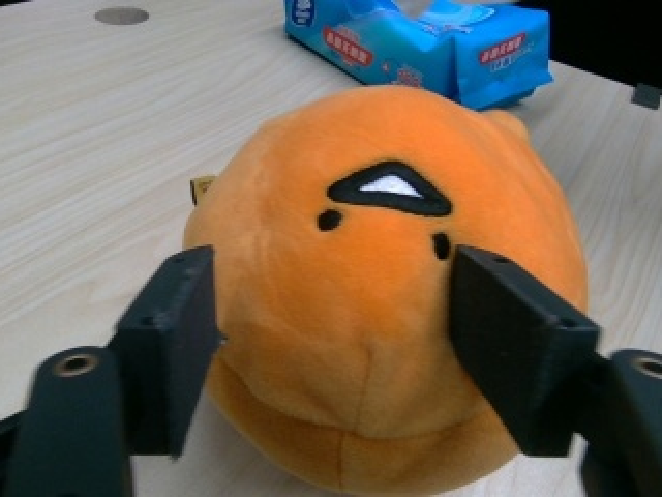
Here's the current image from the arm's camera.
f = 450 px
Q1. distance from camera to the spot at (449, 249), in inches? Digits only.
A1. 3.8

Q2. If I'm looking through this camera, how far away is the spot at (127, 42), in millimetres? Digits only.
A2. 371

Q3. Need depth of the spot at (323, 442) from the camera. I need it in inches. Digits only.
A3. 3.8

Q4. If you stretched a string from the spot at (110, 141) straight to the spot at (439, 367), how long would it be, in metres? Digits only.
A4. 0.255

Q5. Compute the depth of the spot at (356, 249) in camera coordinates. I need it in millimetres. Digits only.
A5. 91

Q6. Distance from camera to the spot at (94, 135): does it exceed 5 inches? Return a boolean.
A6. True

